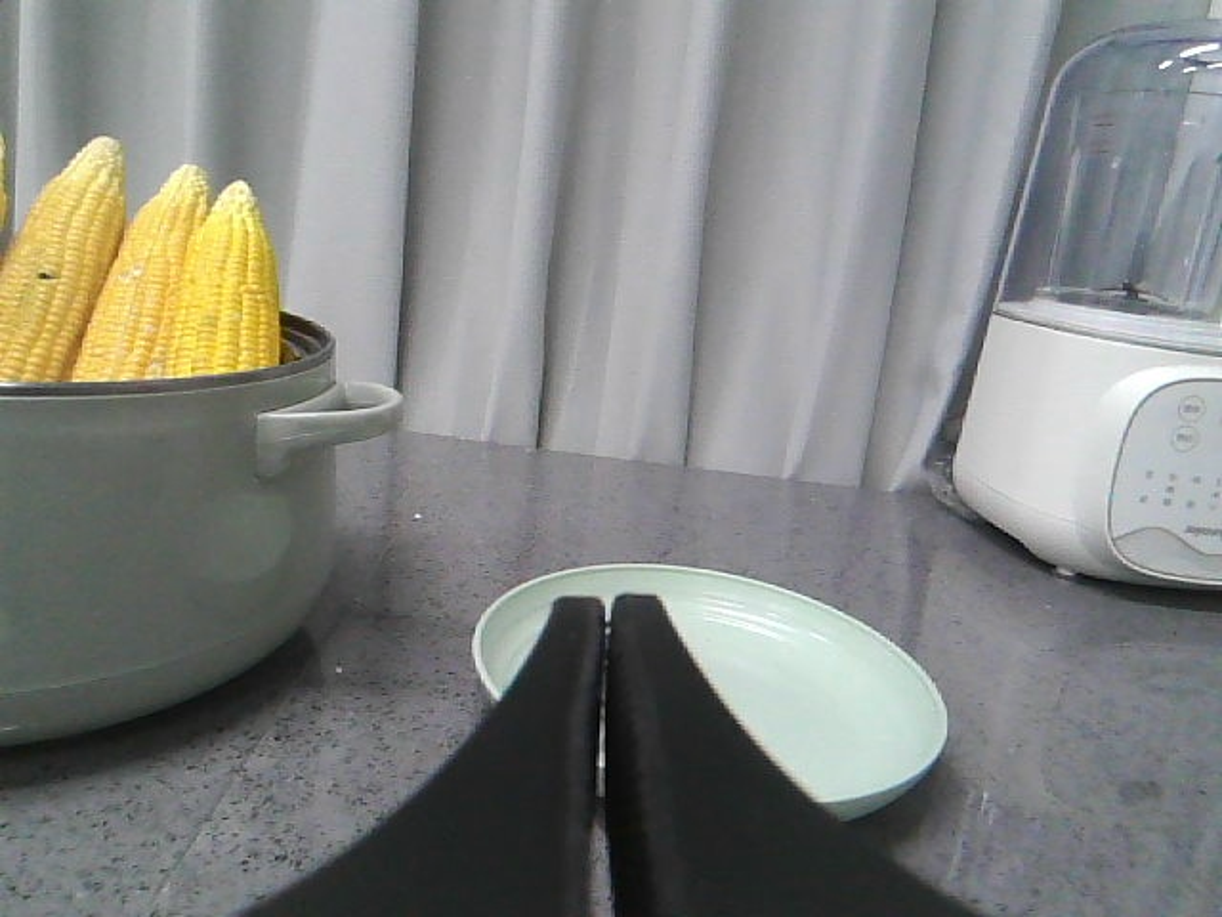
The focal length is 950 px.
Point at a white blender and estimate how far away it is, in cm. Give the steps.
Pixel: (1089, 453)
Edge pixels: (1087, 48), (1087, 574)
Size in pixels = 574 - 48 = 526 px
Actual size ≈ 36.7 cm
Depth = focal length · actual size / size in pixels = 950 · 36.7 / 526 = 66.3 cm
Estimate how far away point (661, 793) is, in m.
0.075
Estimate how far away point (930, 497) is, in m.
0.813
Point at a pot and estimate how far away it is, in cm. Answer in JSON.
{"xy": [167, 505], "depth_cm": 32.0}
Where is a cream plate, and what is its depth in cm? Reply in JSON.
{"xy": [837, 705], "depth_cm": 41.6}
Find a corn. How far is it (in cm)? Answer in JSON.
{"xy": [138, 295], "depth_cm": 43.6}
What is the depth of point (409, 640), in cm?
45.0
